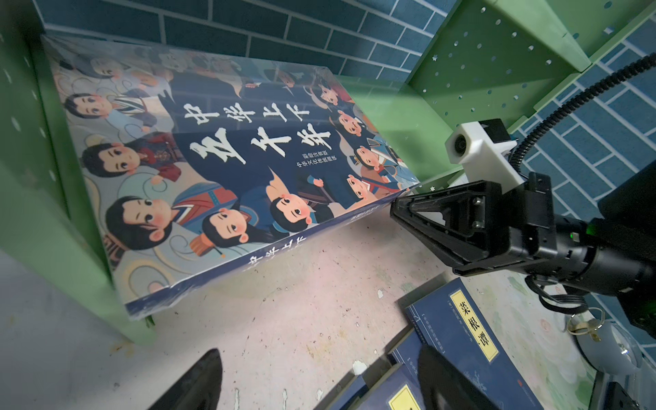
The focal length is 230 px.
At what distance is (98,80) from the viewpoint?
0.141 meters

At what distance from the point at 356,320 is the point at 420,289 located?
0.136 meters

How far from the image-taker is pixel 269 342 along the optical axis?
9.63 inches

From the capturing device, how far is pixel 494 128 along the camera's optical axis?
223 mm

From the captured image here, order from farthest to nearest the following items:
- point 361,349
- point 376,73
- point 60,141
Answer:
point 376,73 → point 361,349 → point 60,141

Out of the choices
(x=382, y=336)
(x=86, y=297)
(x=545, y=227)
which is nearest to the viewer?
(x=86, y=297)

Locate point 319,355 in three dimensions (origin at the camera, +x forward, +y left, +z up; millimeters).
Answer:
(258, -1, -137)

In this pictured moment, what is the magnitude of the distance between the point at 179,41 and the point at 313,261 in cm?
36.6

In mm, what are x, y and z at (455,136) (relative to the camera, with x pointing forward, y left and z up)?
(234, -139, 83)

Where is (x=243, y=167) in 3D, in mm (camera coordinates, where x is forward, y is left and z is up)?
(150, 49, 35)

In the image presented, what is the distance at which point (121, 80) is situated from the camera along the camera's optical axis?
0.148 m

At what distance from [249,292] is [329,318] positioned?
10.1 centimetres

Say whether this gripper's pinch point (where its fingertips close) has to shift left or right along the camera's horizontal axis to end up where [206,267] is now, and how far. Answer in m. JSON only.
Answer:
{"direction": "left", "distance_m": 0.052}

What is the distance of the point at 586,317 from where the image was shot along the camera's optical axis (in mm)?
507

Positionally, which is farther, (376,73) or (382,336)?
(376,73)

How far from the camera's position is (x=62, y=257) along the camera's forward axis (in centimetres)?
7.4

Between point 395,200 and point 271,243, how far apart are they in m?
0.124

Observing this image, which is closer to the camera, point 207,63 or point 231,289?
point 207,63

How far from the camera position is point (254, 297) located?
261mm

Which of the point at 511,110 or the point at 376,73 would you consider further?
the point at 376,73

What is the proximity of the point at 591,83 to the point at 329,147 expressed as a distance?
2.381 ft

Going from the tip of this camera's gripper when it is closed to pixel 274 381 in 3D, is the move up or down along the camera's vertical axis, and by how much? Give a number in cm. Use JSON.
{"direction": "down", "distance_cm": 9.5}

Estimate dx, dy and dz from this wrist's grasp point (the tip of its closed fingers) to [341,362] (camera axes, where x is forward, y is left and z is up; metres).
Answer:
(0.169, -0.027, -0.096)

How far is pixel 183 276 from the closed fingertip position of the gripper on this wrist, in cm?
6.7

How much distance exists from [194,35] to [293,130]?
0.299m

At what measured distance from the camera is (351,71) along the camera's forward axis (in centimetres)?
54.0

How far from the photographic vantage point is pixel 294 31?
41.0cm
